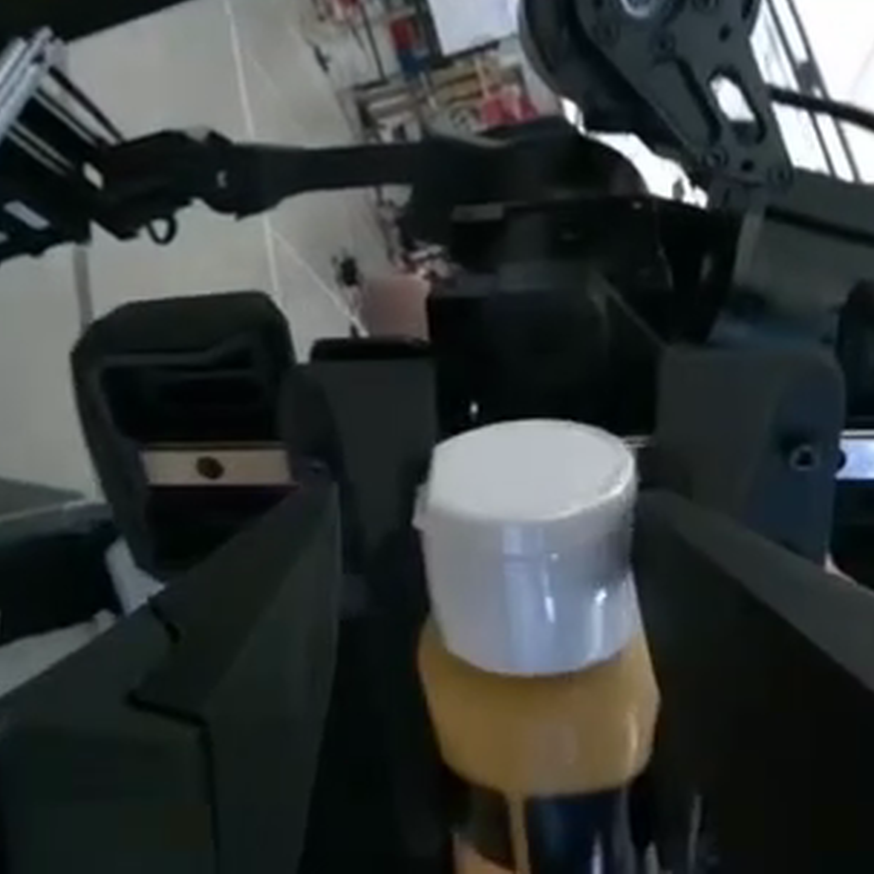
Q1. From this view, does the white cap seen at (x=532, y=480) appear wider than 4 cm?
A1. no

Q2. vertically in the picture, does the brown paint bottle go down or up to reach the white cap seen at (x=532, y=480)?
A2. up

